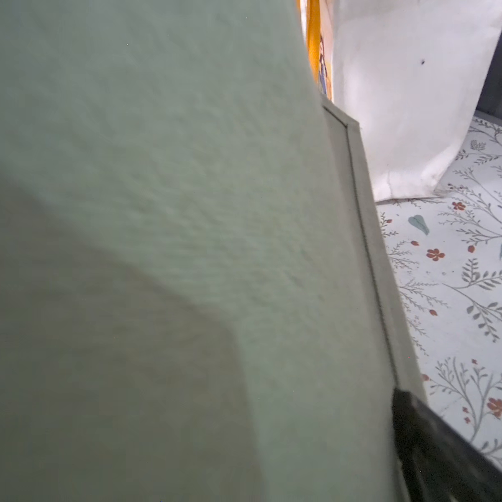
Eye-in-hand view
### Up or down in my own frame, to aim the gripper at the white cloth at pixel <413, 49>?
Up

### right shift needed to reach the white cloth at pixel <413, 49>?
Yep

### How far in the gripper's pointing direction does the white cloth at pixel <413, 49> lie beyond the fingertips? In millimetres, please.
244 mm

